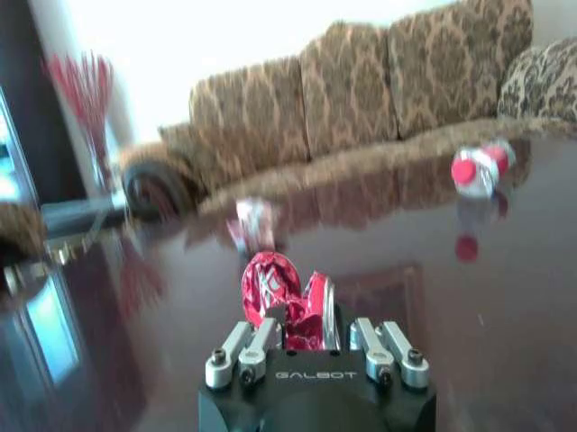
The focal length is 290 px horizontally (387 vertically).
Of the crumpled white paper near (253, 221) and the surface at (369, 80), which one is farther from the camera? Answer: the surface at (369, 80)
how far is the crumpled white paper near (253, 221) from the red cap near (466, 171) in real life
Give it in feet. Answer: 1.1 feet
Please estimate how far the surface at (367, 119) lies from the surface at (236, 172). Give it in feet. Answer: 2.6 feet
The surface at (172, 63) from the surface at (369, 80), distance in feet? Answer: 4.6 feet
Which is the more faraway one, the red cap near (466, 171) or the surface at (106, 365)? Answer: the red cap near (466, 171)
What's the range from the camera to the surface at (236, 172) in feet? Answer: 5.1 feet
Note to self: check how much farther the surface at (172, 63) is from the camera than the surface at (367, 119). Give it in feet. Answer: 1.4 feet
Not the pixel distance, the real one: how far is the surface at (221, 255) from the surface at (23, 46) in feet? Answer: 8.2 feet
